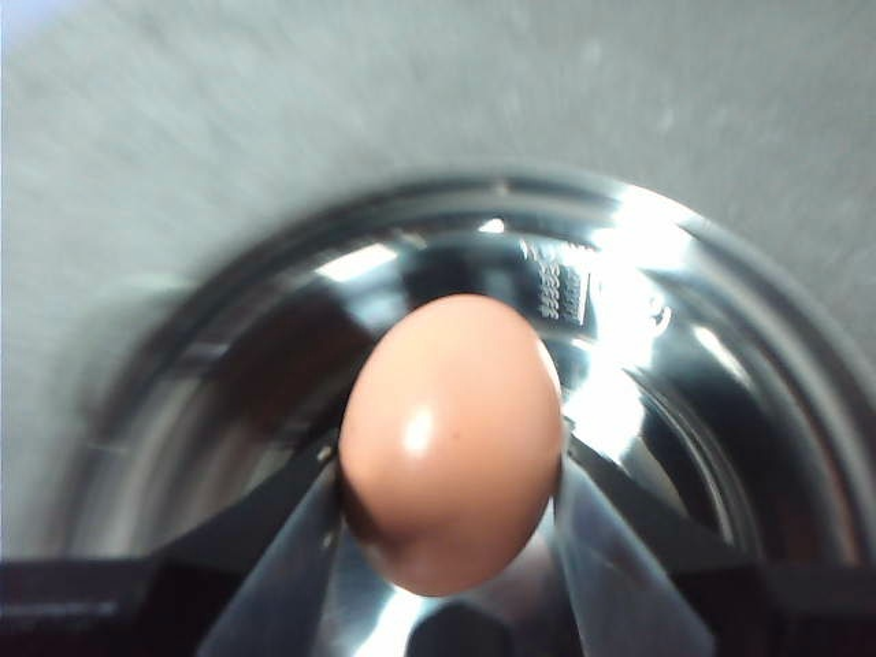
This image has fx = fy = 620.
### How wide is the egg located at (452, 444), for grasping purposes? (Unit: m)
0.041 metres

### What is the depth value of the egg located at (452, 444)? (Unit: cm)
10.0 centimetres

